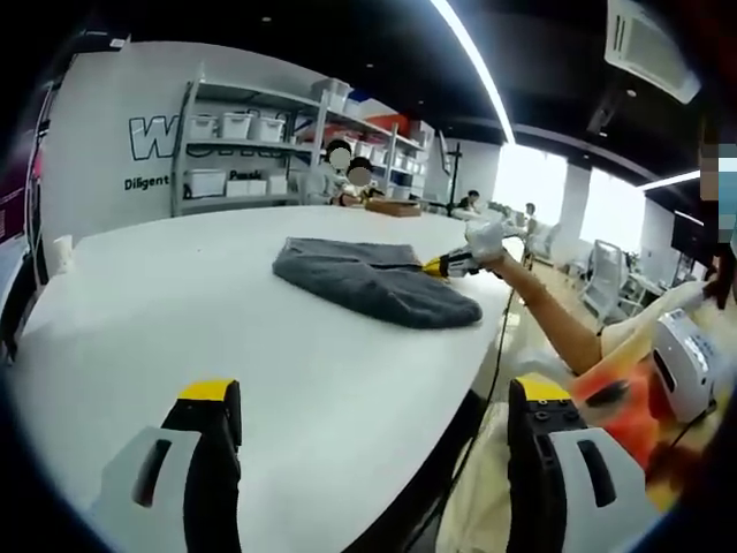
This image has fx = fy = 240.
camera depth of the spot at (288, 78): 2254 mm
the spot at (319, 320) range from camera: 317 mm
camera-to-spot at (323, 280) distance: 384 mm
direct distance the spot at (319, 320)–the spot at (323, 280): 86 mm
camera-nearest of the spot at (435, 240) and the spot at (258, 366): the spot at (258, 366)
